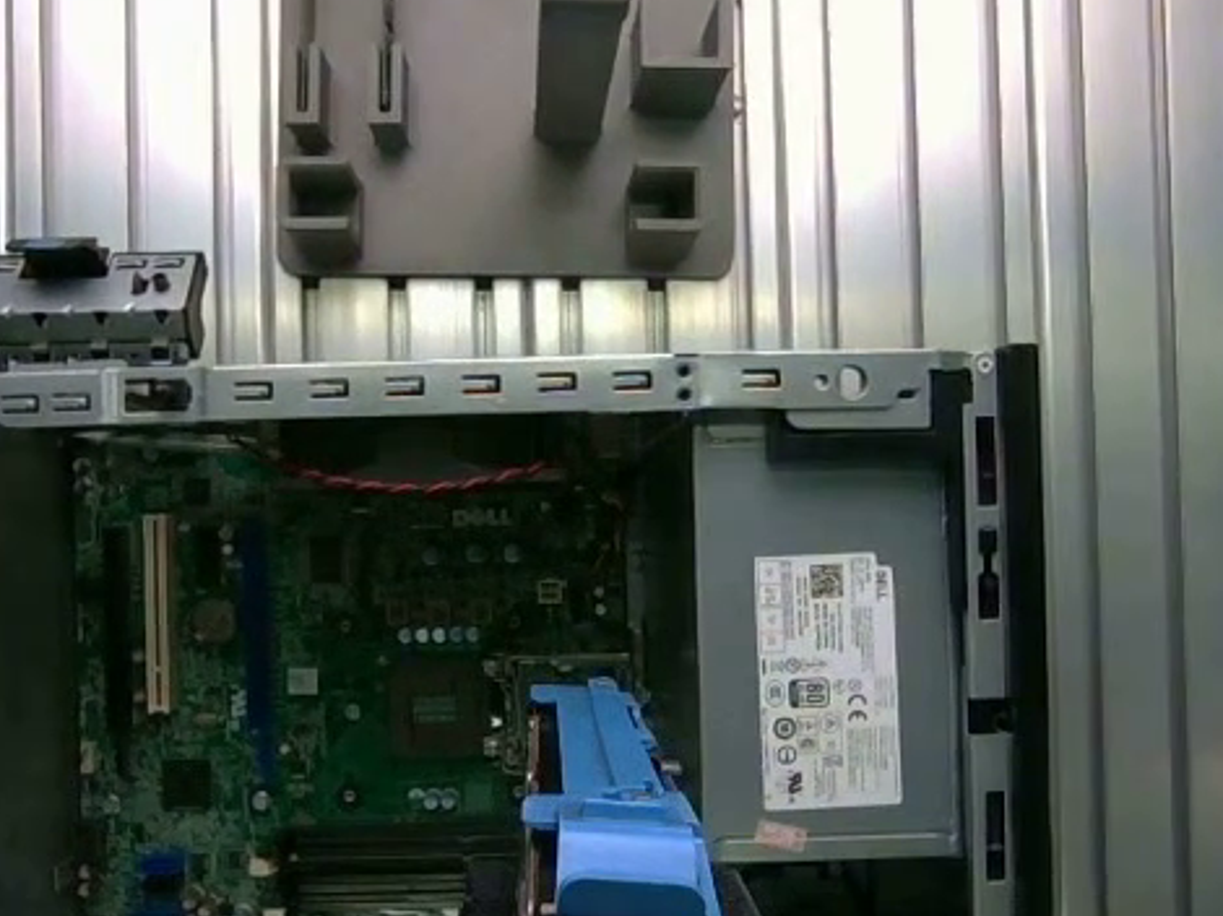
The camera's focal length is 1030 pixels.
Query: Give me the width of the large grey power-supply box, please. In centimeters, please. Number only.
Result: 8.3
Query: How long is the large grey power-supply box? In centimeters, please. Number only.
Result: 11.9
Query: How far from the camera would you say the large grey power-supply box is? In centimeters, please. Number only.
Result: 31.4
